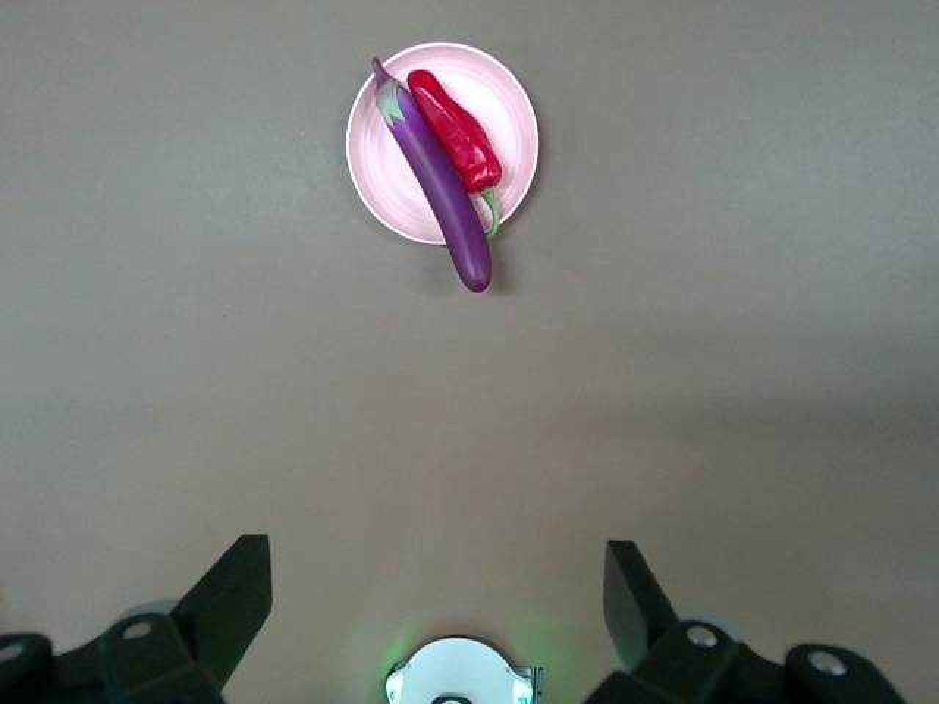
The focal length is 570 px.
Query: Is the purple eggplant too wide to fit in a gripper that opens to 8 centimetres? Answer in JSON.
Result: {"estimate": false}
Query: Please state how far the purple eggplant seen at x=442, y=184 has to travel left/right, up/down and forward/back, in directions relative to the camera, to get to the red chili pepper seen at x=458, y=131. (in cm) Count left and down and forward as positive. Answer in JSON.
Result: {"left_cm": -1.6, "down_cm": -5.3, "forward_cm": 0.3}
Query: In the camera's frame, what displacement brings the red chili pepper seen at x=458, y=131 to where the pale pink plate seen at x=480, y=84 is? Give left/right, up/down and forward/back. (in cm) Use signs: + is left and down and forward. Answer in JSON.
Result: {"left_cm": -2.2, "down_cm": -5.8, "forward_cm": 2.3}
